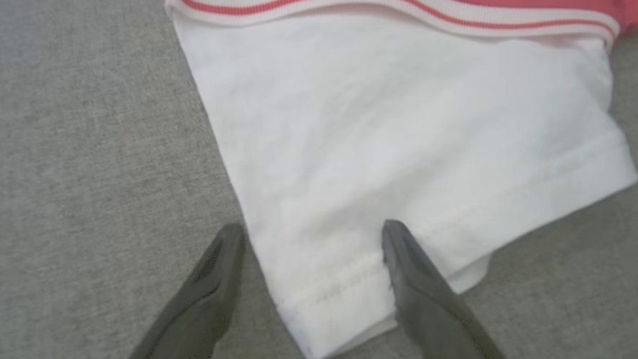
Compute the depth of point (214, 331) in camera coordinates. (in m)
0.077 m.
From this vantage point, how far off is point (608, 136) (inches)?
I'd say 4.3 in.
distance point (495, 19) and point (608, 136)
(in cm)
Estimated: 5.3 cm.
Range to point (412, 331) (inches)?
3.2 in.
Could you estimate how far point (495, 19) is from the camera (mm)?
Close to 126 mm.
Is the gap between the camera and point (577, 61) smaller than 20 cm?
yes
